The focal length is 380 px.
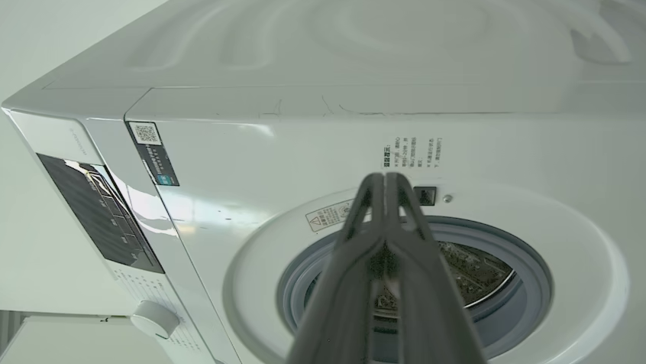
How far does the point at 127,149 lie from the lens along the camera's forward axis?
1.098ft

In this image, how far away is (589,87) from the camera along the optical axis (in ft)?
0.936

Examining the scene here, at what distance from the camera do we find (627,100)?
0.263 meters

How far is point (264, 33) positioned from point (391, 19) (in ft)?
0.527

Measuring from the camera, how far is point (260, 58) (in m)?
0.383

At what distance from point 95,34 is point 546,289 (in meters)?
1.037

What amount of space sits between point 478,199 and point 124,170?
319mm

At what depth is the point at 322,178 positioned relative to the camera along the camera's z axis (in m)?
0.325

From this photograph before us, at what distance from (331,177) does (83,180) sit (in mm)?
231

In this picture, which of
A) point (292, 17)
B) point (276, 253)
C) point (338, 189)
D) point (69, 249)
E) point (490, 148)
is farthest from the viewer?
point (69, 249)

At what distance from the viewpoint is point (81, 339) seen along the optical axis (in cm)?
153.2

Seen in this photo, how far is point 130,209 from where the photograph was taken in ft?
1.268

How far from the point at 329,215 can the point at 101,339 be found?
59.16 inches

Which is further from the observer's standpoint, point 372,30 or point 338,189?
point 372,30

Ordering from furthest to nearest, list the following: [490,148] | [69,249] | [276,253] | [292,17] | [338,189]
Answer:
[69,249]
[292,17]
[276,253]
[338,189]
[490,148]

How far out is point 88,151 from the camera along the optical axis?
344 millimetres

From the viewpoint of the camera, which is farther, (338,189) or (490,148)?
(338,189)

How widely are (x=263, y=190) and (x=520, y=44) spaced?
0.307 metres

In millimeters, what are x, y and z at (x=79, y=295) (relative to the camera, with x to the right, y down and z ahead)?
(-941, 440, 1612)

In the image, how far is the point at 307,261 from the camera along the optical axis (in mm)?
427

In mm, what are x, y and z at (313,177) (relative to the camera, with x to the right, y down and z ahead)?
(-8, -5, 325)

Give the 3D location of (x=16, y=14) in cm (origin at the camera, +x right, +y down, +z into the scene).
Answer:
(-69.9, -38.3, 91.8)

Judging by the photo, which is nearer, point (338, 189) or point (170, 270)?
point (338, 189)
